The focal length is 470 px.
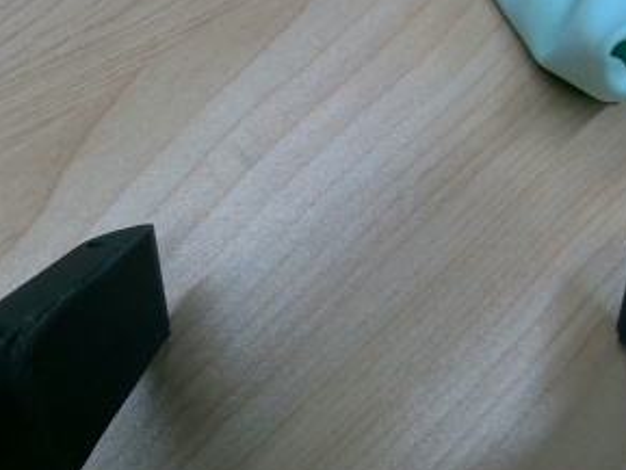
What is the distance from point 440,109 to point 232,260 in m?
0.063

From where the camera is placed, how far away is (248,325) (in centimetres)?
9.7

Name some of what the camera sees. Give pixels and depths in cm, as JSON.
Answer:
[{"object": "cloth", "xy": [611, 33], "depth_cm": 9.1}]

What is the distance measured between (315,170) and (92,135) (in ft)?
0.185

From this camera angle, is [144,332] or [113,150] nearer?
[144,332]

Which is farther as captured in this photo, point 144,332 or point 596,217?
point 596,217

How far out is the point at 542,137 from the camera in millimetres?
110

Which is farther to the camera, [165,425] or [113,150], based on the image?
[113,150]

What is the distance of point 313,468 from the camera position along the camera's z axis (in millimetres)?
85

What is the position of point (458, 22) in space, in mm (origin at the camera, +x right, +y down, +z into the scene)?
(40, -59, 128)

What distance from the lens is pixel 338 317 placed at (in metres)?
0.096

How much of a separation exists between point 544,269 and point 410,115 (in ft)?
0.160

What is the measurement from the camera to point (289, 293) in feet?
0.327

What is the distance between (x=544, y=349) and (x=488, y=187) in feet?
0.125

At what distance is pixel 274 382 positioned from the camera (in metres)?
0.092

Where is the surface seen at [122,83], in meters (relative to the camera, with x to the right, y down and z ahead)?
(-0.049, -0.040, 0.128)

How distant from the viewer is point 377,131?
11.5cm

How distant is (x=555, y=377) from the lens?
8.8 centimetres
